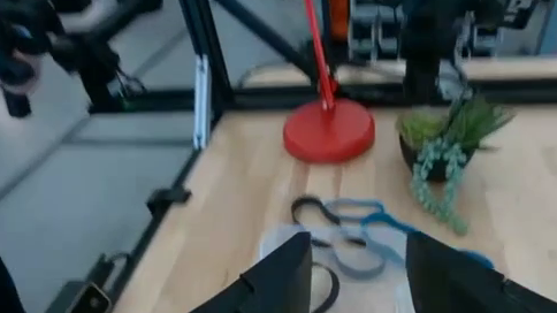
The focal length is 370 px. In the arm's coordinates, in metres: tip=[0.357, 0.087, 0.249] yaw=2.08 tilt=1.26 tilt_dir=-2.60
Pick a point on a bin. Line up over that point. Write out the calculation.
Bin: at (353, 307)
Going straight down, the gripper lands: below the picture
Error right in the picture ≈ -0.007 m
Error up in the picture ≈ 0.141 m
Picture right, in the arm's axes = (cos(yaw), sin(yaw)) = (cos(2.08), sin(2.08)) = (-0.487, 0.873)
Picture up, in the arm's axes = (-sin(yaw), cos(yaw)) = (-0.873, -0.487)
Move = error right × picture right + error up × picture up = -0.007 × (-0.487, 0.873) + 0.141 × (-0.873, -0.487) = (-0.120, -0.075) m
New position = tip + move = (0.357, 0.087) + (-0.120, -0.075) = (0.237, 0.012) m
Length of the move = √((-0.120)² + (-0.075)²) = 0.142 m
Lined up to begin with (within 0.02 m)? 0.142 ≥ 0.02, so no
